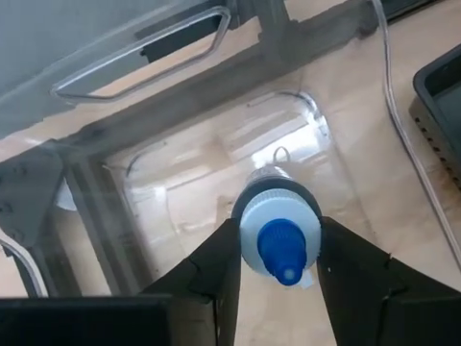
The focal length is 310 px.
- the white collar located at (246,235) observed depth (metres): 0.095
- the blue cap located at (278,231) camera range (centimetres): 8.8
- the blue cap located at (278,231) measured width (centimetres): 1.3
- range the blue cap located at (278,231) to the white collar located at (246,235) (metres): 0.012
